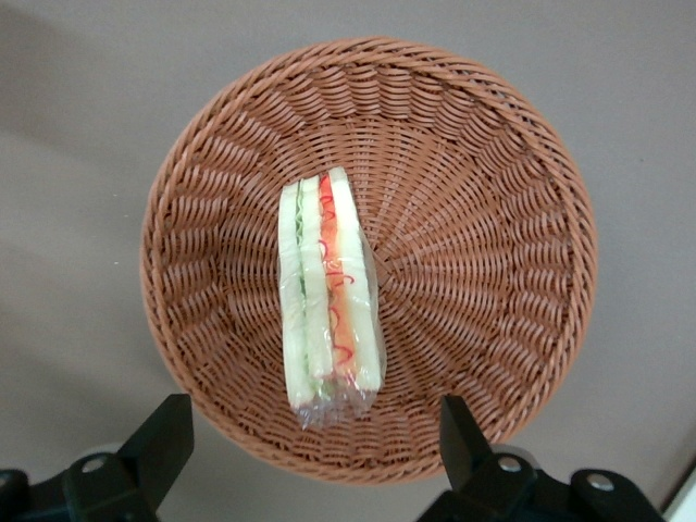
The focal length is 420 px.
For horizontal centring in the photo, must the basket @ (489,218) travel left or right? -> Left
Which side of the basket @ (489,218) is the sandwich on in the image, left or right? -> Left
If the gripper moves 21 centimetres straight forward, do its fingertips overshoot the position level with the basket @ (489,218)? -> Yep
